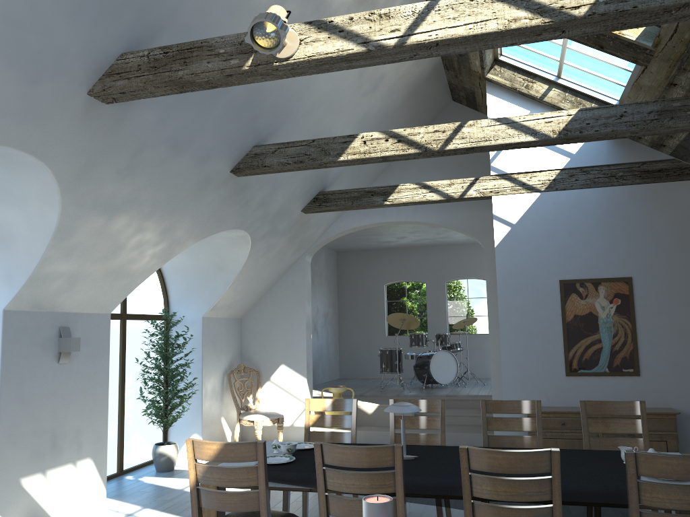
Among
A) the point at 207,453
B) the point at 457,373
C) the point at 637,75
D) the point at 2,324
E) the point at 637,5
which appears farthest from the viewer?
the point at 457,373

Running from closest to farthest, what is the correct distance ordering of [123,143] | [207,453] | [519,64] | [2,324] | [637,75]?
[207,453] < [123,143] < [2,324] < [637,75] < [519,64]

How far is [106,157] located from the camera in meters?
4.31

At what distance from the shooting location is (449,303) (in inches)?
526

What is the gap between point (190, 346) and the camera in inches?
309

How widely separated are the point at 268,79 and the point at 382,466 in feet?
7.57

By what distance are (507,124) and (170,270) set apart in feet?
15.7

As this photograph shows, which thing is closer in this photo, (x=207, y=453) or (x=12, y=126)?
(x=207, y=453)

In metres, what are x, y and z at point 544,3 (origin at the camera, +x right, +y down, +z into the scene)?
(1.02, -1.30, 3.04)

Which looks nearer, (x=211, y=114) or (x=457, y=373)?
(x=211, y=114)

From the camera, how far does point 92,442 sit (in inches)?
224

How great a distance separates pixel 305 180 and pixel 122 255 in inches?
93.7

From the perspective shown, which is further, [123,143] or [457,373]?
[457,373]

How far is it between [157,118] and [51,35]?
45.0 inches

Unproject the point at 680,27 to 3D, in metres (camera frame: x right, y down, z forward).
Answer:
(2.37, -1.63, 4.22)

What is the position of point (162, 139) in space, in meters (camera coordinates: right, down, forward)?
(-1.40, -0.92, 4.61)

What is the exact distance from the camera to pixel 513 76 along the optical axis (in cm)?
688

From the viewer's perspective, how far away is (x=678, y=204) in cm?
636

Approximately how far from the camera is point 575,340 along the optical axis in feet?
21.3

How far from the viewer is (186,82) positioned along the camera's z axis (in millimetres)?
3619

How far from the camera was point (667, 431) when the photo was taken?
5863 millimetres

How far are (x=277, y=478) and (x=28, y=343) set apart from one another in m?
2.73

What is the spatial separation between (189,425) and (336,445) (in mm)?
5204
